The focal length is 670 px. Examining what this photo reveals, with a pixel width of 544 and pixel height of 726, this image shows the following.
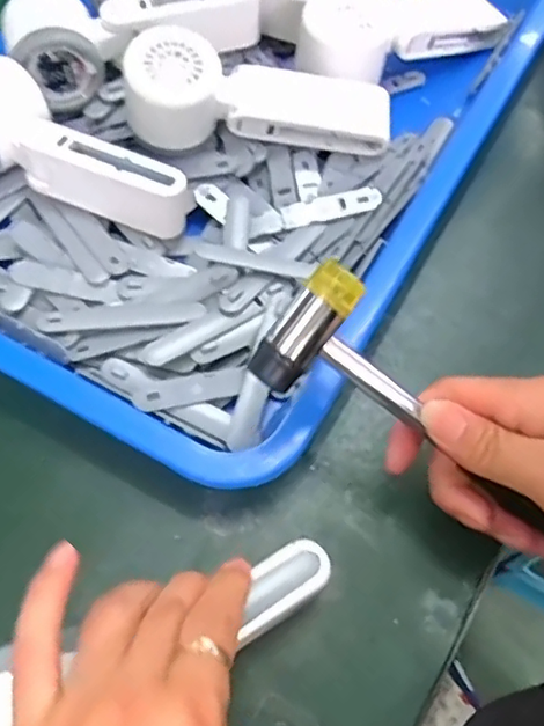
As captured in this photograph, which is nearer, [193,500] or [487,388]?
[487,388]

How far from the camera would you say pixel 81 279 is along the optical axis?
0.40 m

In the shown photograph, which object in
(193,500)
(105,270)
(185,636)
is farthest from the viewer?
(105,270)

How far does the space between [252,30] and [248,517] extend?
0.33 m

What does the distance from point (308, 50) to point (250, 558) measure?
1.048ft

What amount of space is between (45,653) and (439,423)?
7.30 inches

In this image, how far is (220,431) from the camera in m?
0.36

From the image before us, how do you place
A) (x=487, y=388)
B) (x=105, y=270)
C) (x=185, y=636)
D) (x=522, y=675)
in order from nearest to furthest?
1. (x=185, y=636)
2. (x=487, y=388)
3. (x=105, y=270)
4. (x=522, y=675)

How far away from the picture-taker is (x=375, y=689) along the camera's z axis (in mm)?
311

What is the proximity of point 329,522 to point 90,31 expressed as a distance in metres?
0.35

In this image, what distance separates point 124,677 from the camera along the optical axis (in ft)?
0.74

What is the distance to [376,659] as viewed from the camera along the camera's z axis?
12.51 inches

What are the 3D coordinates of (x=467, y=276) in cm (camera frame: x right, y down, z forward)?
(12.1, -5.3, 42.5)

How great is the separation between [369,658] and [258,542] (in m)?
0.08

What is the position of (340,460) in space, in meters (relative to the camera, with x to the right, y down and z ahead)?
(0.038, 0.054, 0.366)

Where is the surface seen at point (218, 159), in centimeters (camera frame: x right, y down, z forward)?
(-3.5, -13.0, 44.1)

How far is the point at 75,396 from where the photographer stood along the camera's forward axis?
0.34 m

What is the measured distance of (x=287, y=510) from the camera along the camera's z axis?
35.3 centimetres

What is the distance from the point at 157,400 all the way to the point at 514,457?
0.18 meters

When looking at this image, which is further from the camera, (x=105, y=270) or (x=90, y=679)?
(x=105, y=270)

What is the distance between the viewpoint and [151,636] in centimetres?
24.3

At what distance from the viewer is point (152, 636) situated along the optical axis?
0.798 feet

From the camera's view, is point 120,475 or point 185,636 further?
point 120,475
